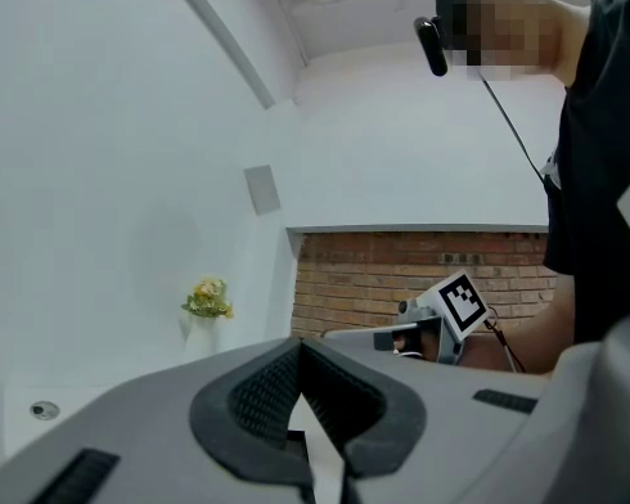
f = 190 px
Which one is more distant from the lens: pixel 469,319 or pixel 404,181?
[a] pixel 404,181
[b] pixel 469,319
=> [a] pixel 404,181
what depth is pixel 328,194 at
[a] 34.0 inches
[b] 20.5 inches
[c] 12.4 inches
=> [a] 34.0 inches
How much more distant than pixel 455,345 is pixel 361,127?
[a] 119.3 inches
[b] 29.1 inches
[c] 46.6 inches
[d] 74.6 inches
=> [b] 29.1 inches
